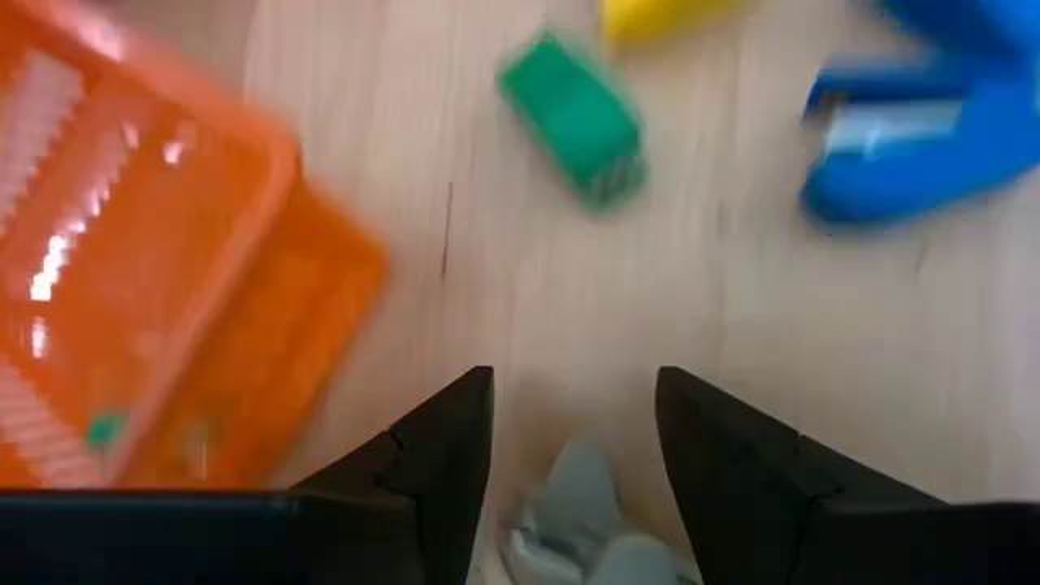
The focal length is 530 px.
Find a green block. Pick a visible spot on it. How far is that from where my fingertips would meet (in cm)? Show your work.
Where the fingertips would meet: at (573, 390), depth ~ 11.0 cm
Green block: at (572, 121), depth ~ 11.4 cm
Forward = object depth - fingertip depth = 11.4 - 11.0 = 0.4 cm
Right of the fingertips ~ 0.0 cm
Down from the fingertips ~ -5.7 cm
Total distance = sqrt(forward**2 + right**2 + down**2) = sqrt(0.4**2 + 0.0**2 + (-5.7)**2) = 5.7 cm
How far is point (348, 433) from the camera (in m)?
0.134
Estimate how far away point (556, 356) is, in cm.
12.3
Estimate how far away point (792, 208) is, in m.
0.114
